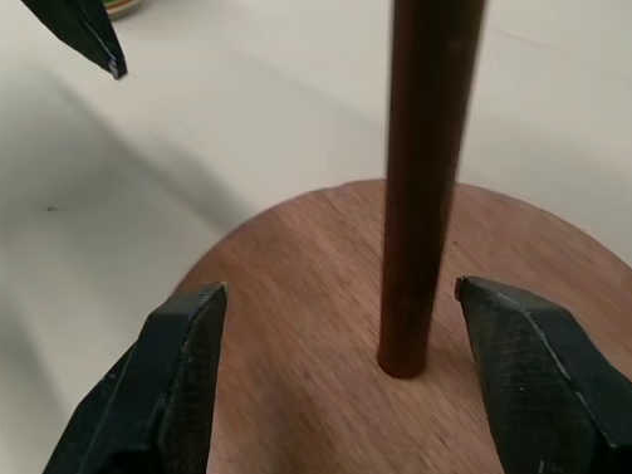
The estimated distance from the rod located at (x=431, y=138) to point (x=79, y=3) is 10 cm.
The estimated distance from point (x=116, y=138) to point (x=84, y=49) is 12 cm.
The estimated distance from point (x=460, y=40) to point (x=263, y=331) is 9 cm.
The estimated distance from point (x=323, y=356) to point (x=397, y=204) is 6 cm.
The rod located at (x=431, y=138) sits 7 cm from the camera.
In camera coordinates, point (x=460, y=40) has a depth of 7 cm.
